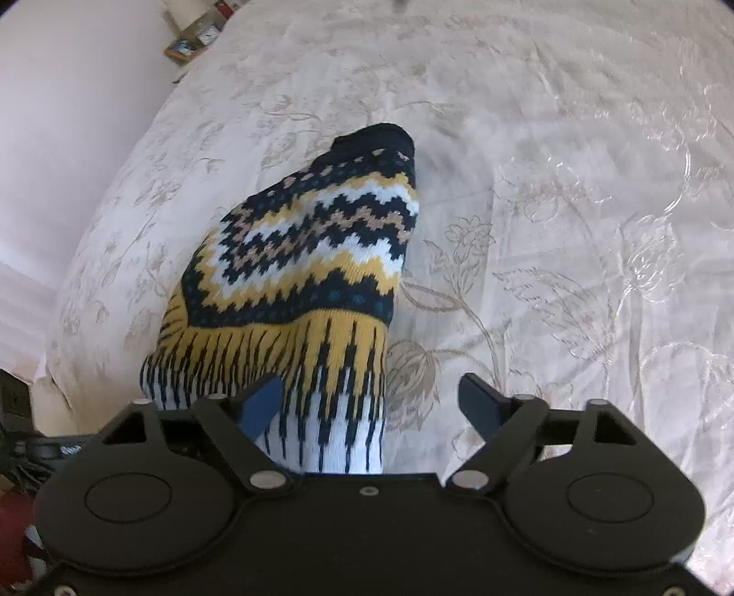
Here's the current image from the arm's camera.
Could you tell me how far apart the surface at (x=603, y=516) and the surface at (x=112, y=155) really are in inches? approximately 70.4 inches
How far off is the surface at (x=335, y=527) from whoever took this picture in inches? approximately 1.8 inches
How much is the distance from the surface at (x=506, y=198) to the surface at (x=117, y=503) in inches? approximately 8.9 inches
How far away does the surface at (x=506, y=198) sit from the point where this was shot in inches? approximately 7.6 inches
